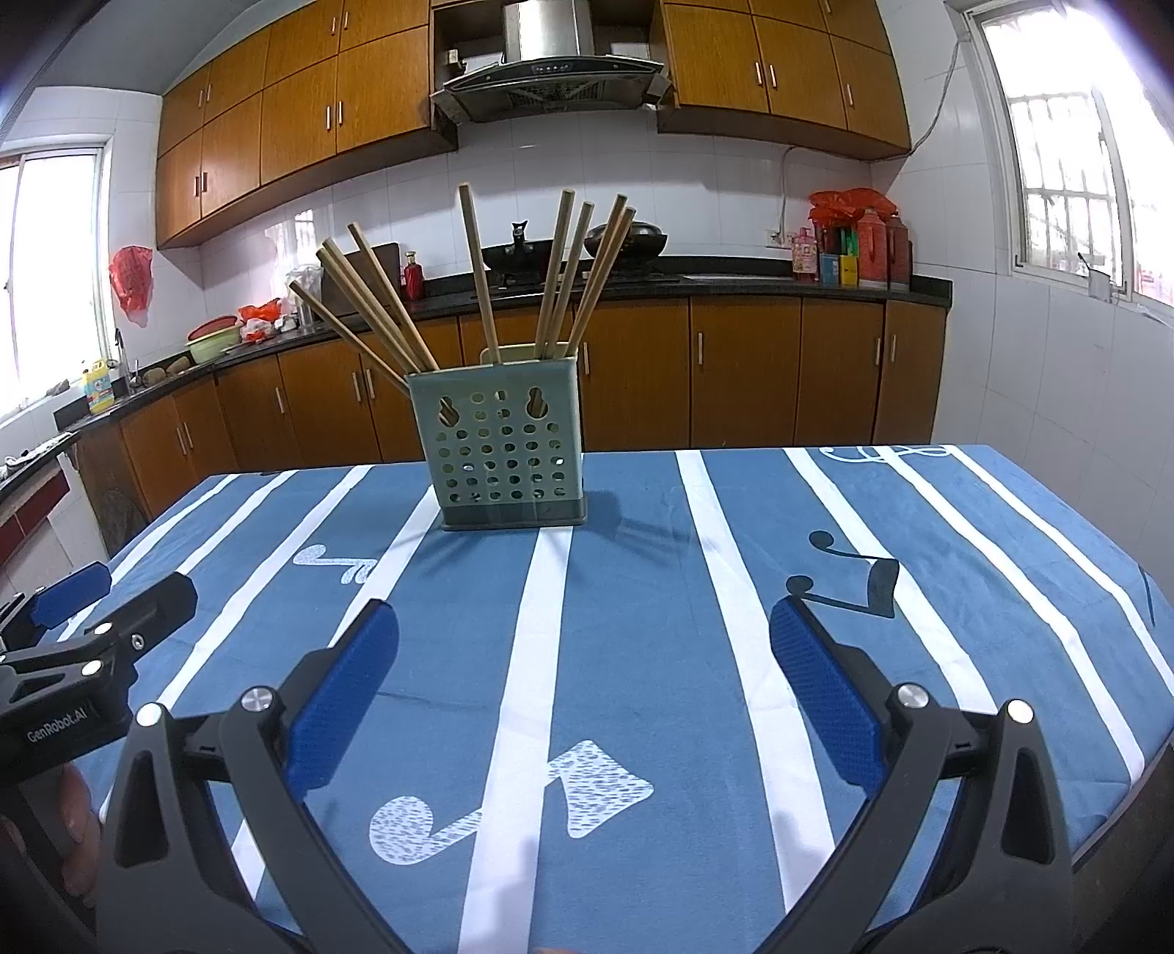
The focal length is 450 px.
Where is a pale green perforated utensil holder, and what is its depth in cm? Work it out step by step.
Position in the image: (507, 465)
Edge pixels: (422, 443), (581, 432)
Span in pixels = √((581 − 422)² + (443 − 432)²) = 159 px
Real span ≈ 12.8 cm
Distance from the camera = focal length × real span / span in pixels = 450 × 12.8 / 159 = 36.2 cm
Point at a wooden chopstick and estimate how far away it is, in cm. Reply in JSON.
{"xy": [556, 319], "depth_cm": 29.0}
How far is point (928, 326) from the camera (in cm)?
134.6
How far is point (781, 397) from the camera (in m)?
1.50
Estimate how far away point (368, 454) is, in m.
1.55
